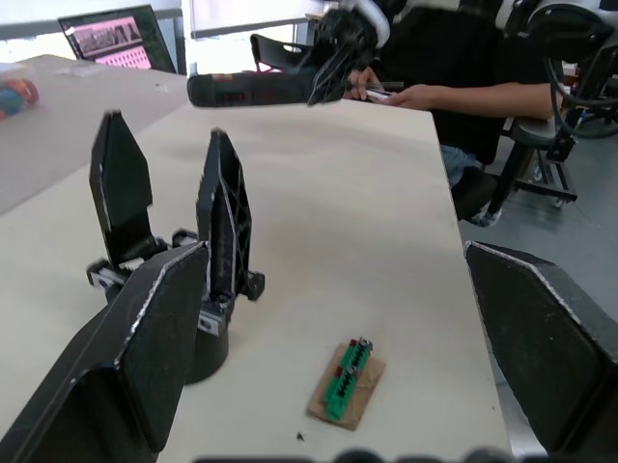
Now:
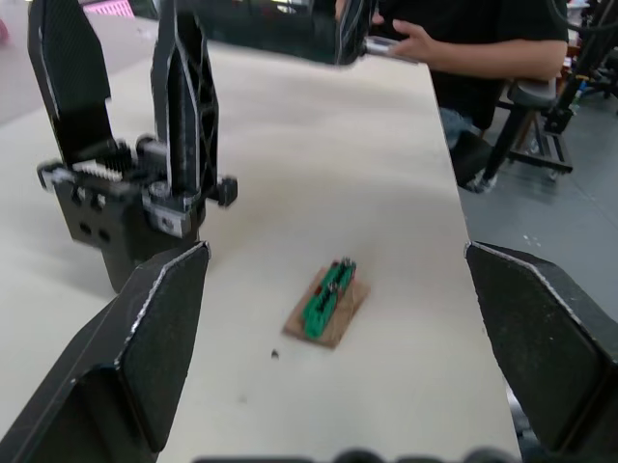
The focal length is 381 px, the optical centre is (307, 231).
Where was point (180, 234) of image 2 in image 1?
[216, 333]
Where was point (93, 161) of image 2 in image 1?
[135, 260]
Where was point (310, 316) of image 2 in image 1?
[332, 401]
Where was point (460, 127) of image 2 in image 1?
[463, 164]
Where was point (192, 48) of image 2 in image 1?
[231, 179]
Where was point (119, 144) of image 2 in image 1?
[157, 241]
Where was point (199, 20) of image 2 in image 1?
[236, 152]
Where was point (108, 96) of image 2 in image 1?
[150, 203]
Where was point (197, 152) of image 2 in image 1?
[233, 264]
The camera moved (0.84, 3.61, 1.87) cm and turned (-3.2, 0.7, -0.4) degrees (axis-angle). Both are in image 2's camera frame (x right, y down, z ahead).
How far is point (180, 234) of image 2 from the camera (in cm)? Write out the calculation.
In image 1: (216, 333)
Lens distortion: small
Corrected for the turn = (216, 333) rotated by (3.2, -0.7, 0.4) degrees = (212, 310)
Disparity in y = 310 - 234 = 76 px
Pixels from centre = 310 - 231 = 79 px
Depth = (focal length * move down - pixels from centre * move ahead) / disparity = (381 * 3.61 - 79 * 1.87) / 76 = (1375.41 - 147.73) / 76 = 1227.68 / 76 = 16.2 cm
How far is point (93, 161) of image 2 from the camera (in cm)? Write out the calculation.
In image 1: (135, 260)
Lens distortion: small
Corrected for the turn = (135, 260) rotated by (3.2, -0.7, 0.4) degrees = (130, 238)
Disparity in y = 238 - 161 = 77 px
Pixels from centre = 238 - 231 = 7 px
Depth = (focal length * move down - pixels from centre * move ahead) / disparity = (381 * 3.61 - 7 * 1.87) / 77 = (1375.41 - 13.09) / 77 = 1362.32 / 77 = 17.7 cm
